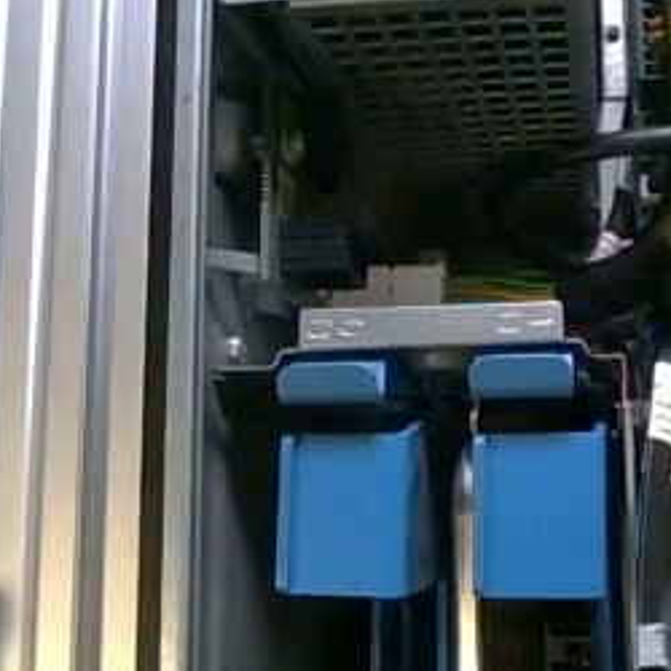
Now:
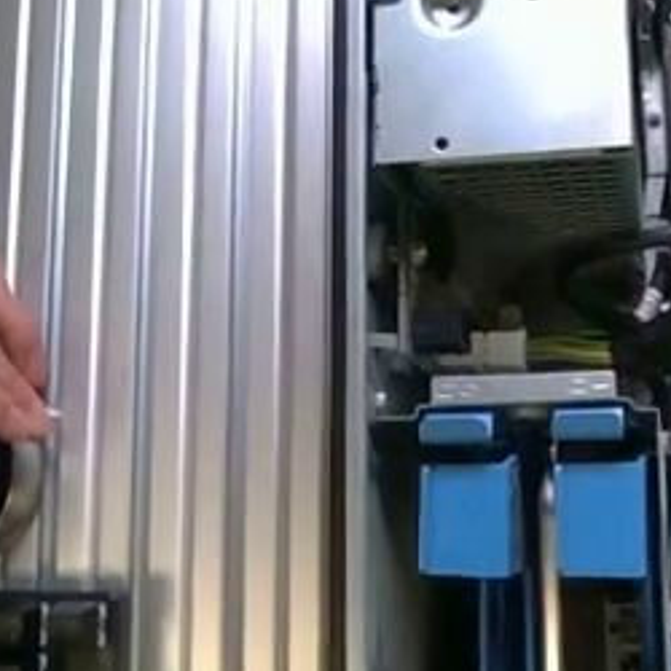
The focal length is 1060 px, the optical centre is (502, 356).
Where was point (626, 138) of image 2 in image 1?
out of view
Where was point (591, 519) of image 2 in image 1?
[527, 511]
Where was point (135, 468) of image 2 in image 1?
out of view
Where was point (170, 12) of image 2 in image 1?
out of view
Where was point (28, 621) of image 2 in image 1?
out of view
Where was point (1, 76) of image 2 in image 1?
out of view
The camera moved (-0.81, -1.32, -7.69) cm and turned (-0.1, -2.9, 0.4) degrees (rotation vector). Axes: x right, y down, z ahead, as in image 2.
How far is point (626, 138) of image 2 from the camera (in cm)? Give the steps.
Same point in image 1: out of view, so can't triangulate
Depth by eye ≈ 24.8 cm
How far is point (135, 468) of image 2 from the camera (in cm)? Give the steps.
Same point in image 1: out of view, so can't triangulate
Depth by eye ≈ 43.7 cm
